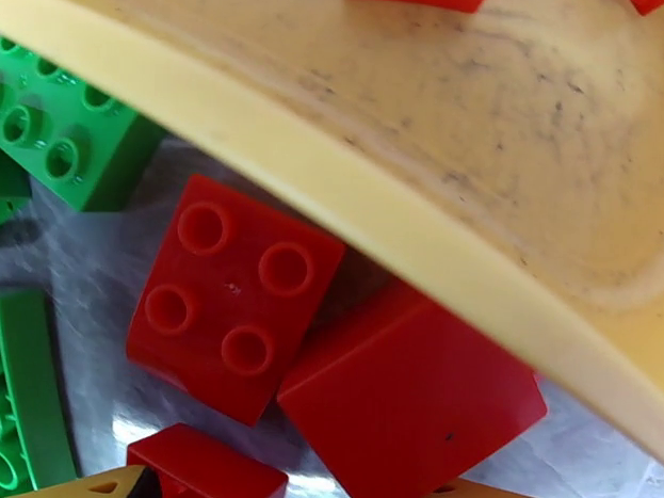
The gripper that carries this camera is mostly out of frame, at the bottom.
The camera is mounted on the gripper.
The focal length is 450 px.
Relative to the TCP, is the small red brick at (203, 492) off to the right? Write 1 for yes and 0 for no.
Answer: 0
